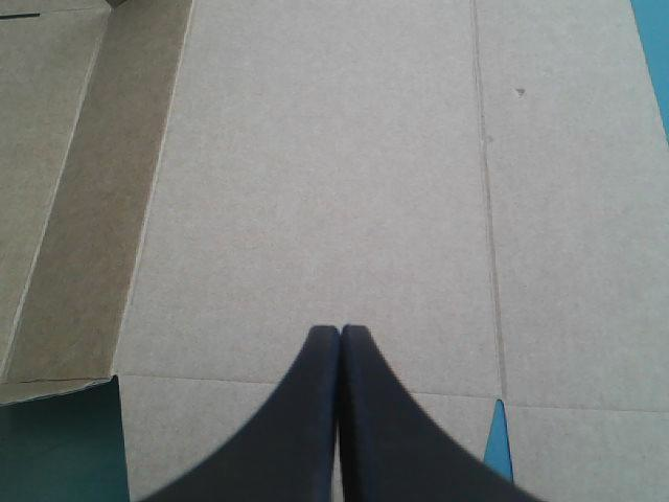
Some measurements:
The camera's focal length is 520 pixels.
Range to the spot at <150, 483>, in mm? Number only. 252
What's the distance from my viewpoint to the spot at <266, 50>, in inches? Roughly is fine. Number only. 14
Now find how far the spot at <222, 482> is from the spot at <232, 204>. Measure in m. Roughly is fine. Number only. 0.26
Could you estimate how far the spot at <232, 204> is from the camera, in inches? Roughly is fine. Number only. 12
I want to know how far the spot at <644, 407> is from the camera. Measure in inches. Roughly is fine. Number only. 10
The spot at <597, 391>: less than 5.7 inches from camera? no
